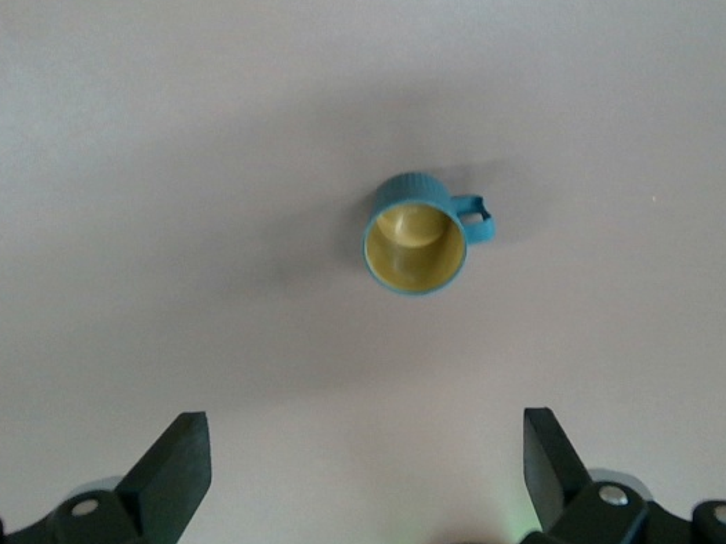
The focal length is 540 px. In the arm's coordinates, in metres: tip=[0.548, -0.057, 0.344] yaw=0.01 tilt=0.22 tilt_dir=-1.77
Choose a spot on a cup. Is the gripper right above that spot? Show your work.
Cup: pixel (418, 235)
Spot straight below the gripper: (403, 164)
Offset right in the image ≈ 0.014 m
Offset up in the image ≈ -0.067 m
Image right, in the arm's axes = (cos(yaw), sin(yaw)) = (cos(0.01), sin(0.01)) = (1.000, 0.010)
Image up, in the arm's axes = (-sin(yaw), cos(yaw)) = (-0.010, 1.000)
Move = offset right * image right + offset up * image up = 0.014 * (1.000, 0.010) + (-0.067) * (-0.010, 1.000) = (0.015, -0.067) m
New position = tip + move = (0.548, -0.057) + (0.015, -0.067) = (0.563, -0.124) m
Length of the move = sqrt(0.015^2 + (-0.067)^2) = 0.069 m
Lined up (within 0.02 m)? 0.069 >= 0.02, so no
